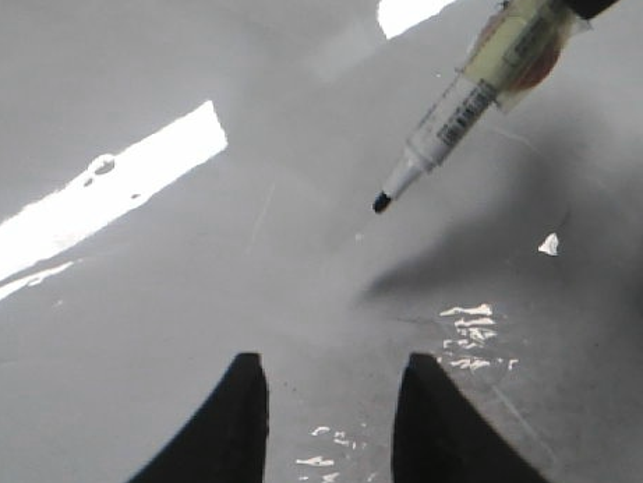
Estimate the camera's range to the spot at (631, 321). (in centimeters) 29.5
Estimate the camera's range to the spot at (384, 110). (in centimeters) 31.1
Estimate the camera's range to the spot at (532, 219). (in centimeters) 30.6
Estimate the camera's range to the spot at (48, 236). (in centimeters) 23.5
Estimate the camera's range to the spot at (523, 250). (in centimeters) 29.7
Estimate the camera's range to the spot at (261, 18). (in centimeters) 31.6
